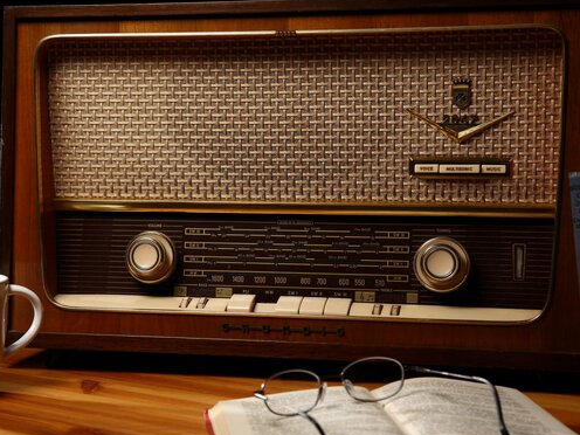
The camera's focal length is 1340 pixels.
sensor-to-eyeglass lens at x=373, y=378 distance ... 1182 mm
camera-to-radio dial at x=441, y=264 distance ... 1153 mm
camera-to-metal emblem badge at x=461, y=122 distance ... 1152 mm
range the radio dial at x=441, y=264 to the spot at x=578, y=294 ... 117 mm
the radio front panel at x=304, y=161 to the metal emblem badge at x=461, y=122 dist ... 142 mm
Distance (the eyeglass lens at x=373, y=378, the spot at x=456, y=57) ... 290 mm
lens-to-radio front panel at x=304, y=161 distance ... 1189 mm
